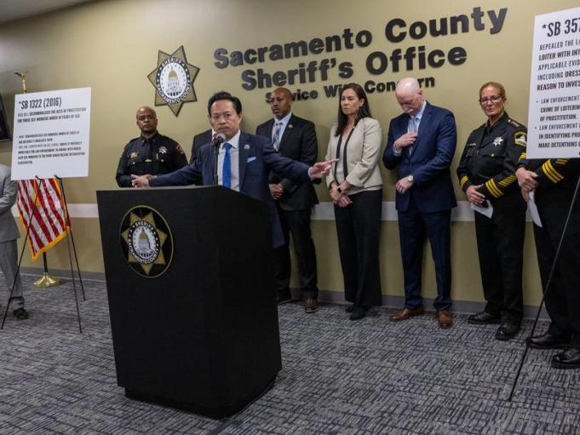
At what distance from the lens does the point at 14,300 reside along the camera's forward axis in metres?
4.91

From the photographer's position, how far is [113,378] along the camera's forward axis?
131 inches

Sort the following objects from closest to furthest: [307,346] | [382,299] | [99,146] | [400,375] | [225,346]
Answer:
[225,346]
[400,375]
[307,346]
[382,299]
[99,146]

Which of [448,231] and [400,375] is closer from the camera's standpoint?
[400,375]

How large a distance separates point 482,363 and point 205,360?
1602 mm

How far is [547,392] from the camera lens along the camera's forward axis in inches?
103

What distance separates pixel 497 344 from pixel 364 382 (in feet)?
3.27

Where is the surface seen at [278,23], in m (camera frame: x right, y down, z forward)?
(-0.09, -1.67, 4.68)

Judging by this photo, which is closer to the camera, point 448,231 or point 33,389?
point 33,389

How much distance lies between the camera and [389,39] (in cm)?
415

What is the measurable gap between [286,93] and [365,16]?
877 mm

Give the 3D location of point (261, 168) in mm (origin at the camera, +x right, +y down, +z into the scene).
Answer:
(-182, -310, 3486)

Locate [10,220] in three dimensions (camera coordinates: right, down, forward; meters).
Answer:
(-2.37, 0.03, 4.81)

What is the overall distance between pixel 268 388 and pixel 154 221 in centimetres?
110

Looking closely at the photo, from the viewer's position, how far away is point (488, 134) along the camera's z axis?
3.51 metres

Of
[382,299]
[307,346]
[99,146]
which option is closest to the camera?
[307,346]

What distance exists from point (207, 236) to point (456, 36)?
2545mm

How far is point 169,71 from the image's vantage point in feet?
17.8

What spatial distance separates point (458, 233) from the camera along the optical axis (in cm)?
405

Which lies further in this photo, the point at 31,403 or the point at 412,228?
the point at 412,228

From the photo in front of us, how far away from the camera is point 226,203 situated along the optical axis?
8.30 ft

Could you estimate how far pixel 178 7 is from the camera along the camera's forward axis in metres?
5.25

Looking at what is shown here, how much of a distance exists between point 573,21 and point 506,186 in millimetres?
1199
